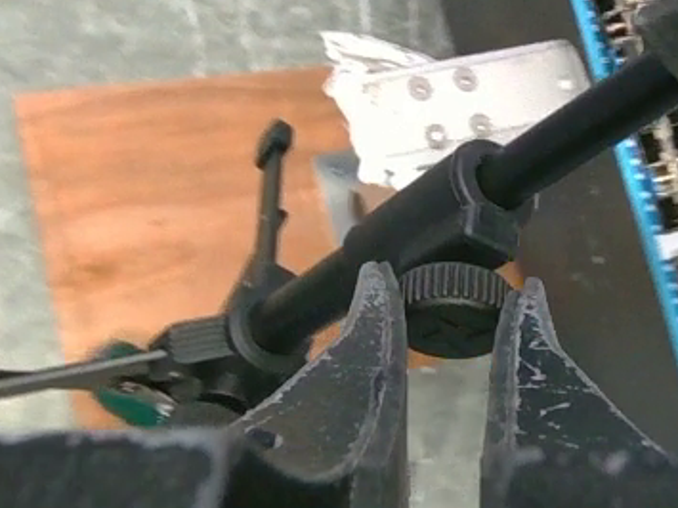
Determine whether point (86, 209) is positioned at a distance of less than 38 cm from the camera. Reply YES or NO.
NO.

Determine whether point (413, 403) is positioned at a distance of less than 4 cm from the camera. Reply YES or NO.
NO.

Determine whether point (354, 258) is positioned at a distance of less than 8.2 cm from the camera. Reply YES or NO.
NO.

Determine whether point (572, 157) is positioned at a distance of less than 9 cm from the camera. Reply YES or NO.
NO.

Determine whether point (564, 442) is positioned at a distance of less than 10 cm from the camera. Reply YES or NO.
YES.

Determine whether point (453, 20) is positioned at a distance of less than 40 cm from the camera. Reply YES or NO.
NO.

